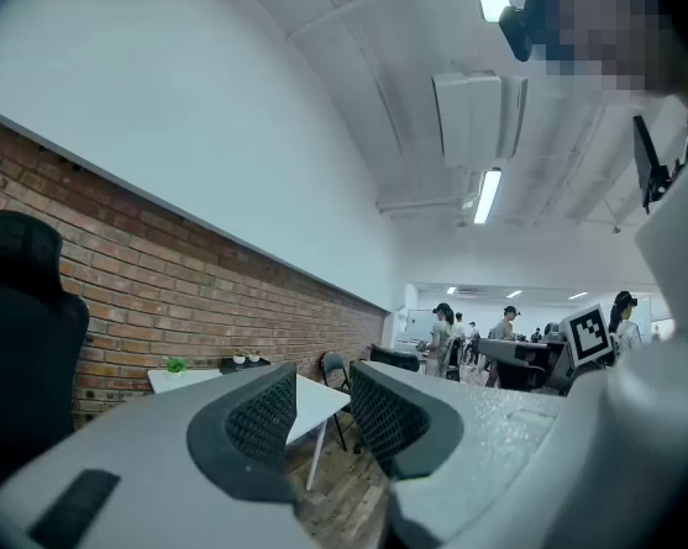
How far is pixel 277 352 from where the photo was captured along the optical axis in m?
1.231

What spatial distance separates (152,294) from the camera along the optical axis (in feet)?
1.803

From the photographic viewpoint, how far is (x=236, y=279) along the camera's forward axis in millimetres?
936

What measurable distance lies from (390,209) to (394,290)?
5.612 ft

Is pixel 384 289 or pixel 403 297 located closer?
pixel 384 289

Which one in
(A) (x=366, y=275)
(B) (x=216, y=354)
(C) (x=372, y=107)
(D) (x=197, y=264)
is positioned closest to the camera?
(D) (x=197, y=264)

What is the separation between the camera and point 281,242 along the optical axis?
1036 millimetres

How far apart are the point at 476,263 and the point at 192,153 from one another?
4.439 meters

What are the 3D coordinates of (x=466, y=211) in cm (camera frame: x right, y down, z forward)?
(196.0, -97.8, 263.6)

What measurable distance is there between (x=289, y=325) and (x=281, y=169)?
3.547ft

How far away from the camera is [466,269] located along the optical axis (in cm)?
351.6

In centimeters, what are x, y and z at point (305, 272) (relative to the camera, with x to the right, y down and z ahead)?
(-27.1, -1.7, 129.8)

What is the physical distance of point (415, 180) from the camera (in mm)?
2502

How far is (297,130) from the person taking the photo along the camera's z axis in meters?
1.067

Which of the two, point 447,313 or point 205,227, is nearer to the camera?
point 205,227

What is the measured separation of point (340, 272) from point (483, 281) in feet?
10.847

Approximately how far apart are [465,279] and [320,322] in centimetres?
324.0

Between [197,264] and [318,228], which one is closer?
[197,264]

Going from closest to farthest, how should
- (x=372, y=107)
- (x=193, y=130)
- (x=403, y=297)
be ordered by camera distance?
(x=193, y=130), (x=372, y=107), (x=403, y=297)

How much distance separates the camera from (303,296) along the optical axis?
4.833 ft

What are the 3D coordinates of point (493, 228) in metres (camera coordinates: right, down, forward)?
(3.192, -0.933, 3.387)

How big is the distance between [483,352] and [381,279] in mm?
2645

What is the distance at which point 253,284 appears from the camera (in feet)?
3.429
